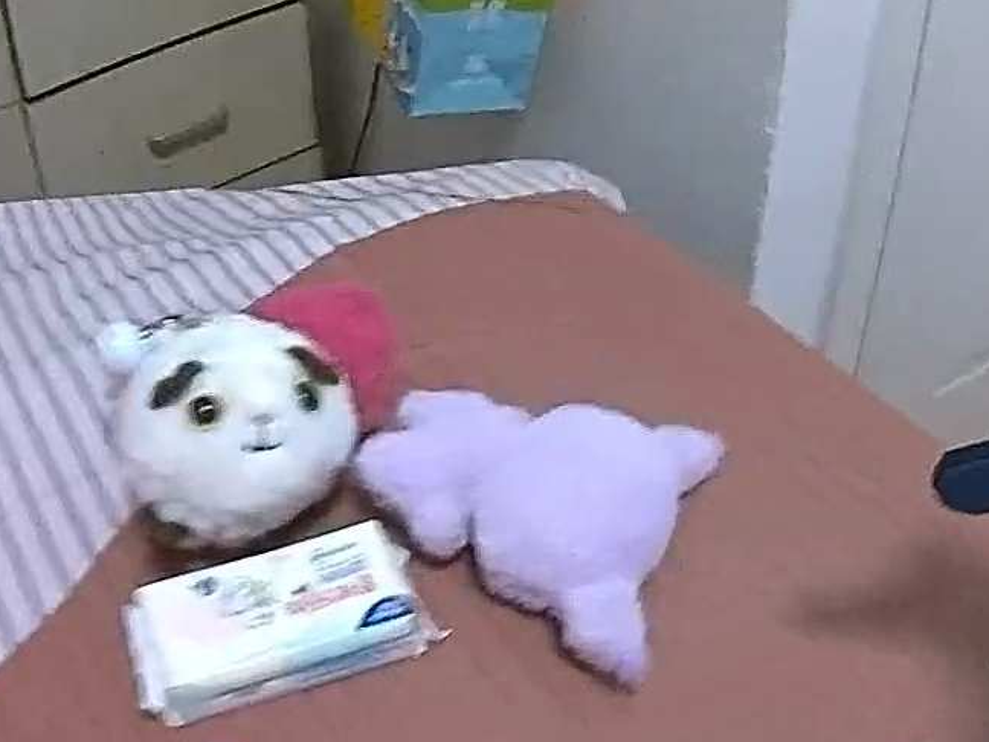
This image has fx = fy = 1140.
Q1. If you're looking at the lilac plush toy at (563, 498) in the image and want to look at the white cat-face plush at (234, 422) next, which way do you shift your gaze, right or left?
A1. left

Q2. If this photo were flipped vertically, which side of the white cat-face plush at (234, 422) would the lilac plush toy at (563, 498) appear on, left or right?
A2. right

